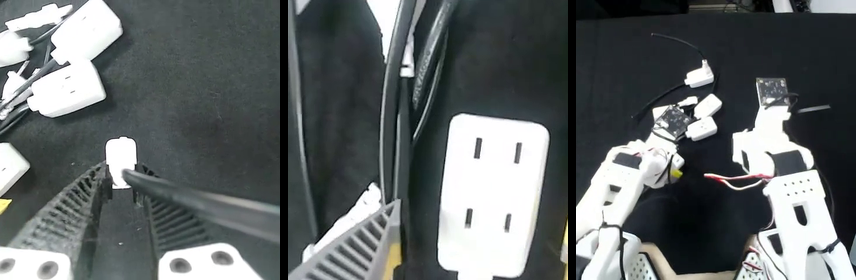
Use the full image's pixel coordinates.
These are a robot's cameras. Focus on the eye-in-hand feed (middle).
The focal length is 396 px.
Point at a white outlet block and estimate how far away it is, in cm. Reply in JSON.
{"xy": [494, 201], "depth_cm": 12.0}
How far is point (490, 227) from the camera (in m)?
0.122
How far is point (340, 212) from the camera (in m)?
0.148
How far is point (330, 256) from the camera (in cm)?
9.9
